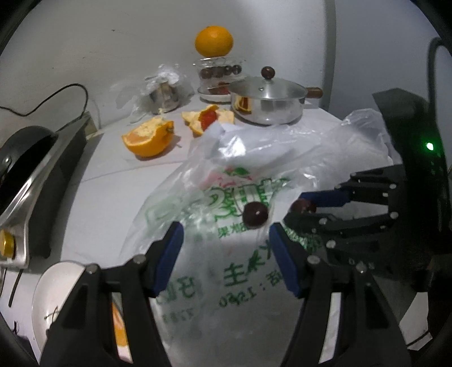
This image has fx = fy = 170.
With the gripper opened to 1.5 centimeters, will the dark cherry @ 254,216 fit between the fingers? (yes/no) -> No
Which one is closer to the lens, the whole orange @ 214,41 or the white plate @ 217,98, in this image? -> The whole orange
